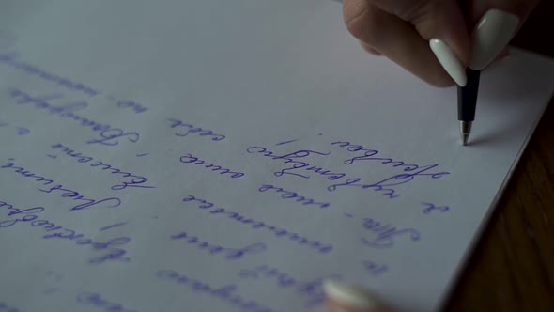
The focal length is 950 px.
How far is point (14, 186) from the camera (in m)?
0.370
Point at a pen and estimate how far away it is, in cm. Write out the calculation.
Location: (468, 103)
Edges: (462, 144), (471, 69)
Apparent span = √((471 − 462)² + (144 − 69)²) = 76 px
True span ≈ 2.9 cm
Distance from the camera = focal length × true span / apparent span = 950 × 2.9 / 76 = 36.2 cm
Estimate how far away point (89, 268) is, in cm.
33.9
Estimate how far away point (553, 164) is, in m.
0.362
